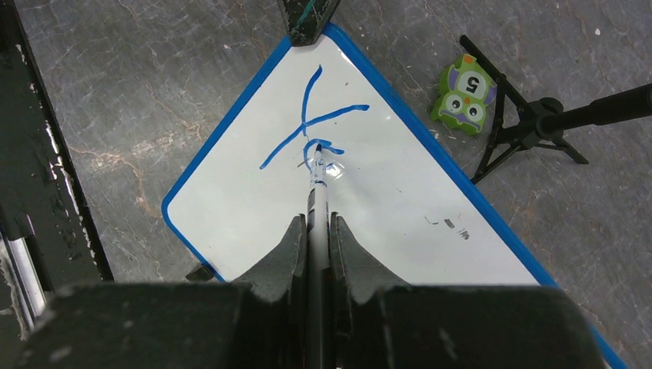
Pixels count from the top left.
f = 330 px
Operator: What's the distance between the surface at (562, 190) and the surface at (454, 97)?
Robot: Around 16.2 centimetres, point to point.
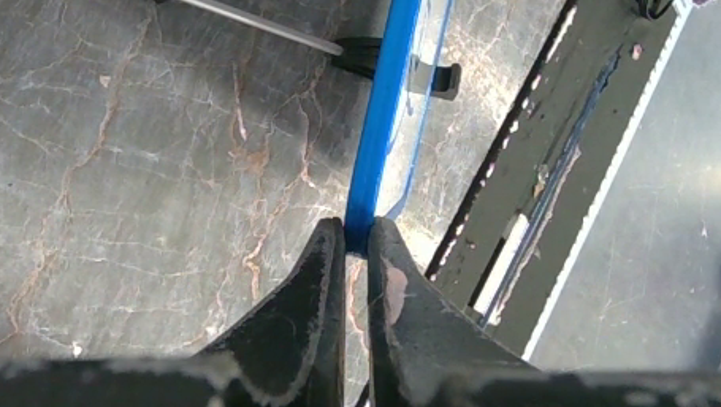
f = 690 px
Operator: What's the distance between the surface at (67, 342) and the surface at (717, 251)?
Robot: Around 60.5 centimetres, point to point.
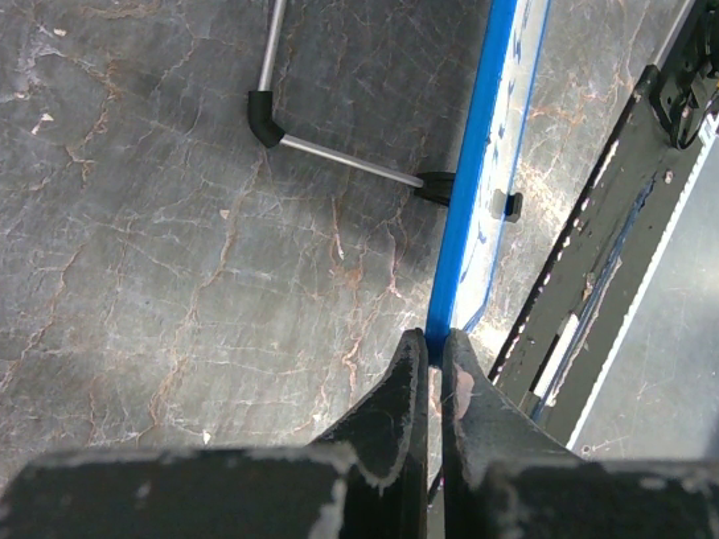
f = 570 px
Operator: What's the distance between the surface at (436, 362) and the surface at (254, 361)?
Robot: Around 17.5 centimetres, point to point.
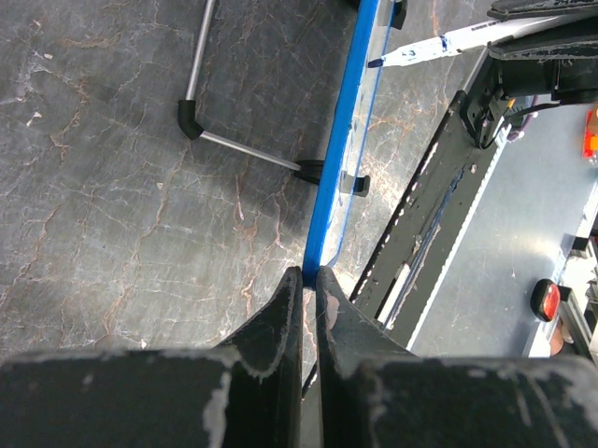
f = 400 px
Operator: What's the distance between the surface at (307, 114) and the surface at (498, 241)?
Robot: Around 39.3 centimetres, point to point.
